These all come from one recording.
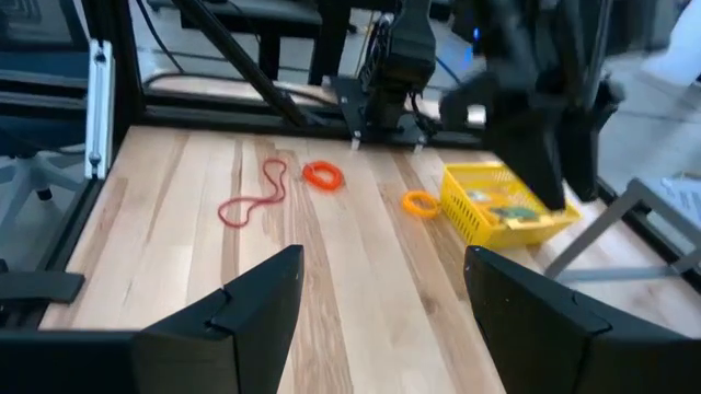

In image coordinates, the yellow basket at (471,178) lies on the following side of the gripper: right.
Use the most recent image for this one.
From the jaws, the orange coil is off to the left as seen in the photo.
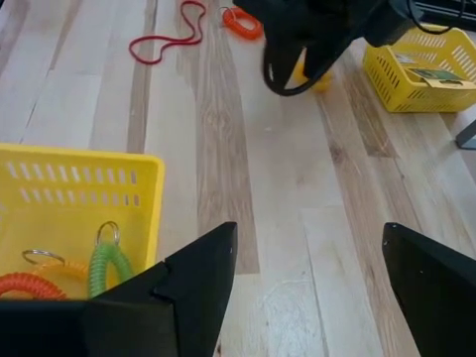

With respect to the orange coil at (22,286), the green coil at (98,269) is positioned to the right in the frame.
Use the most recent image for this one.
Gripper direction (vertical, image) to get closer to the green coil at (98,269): down.
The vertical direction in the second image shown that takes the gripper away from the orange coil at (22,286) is up.
